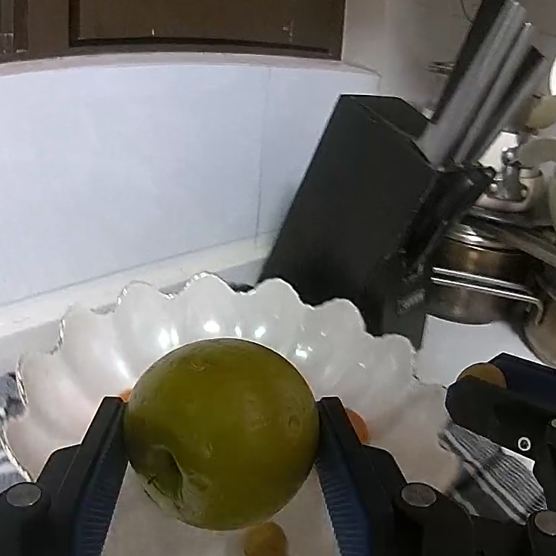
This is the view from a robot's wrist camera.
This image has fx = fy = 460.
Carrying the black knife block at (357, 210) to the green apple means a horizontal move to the left in the frame.
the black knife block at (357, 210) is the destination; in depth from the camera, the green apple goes farther
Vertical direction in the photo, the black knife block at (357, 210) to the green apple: down.
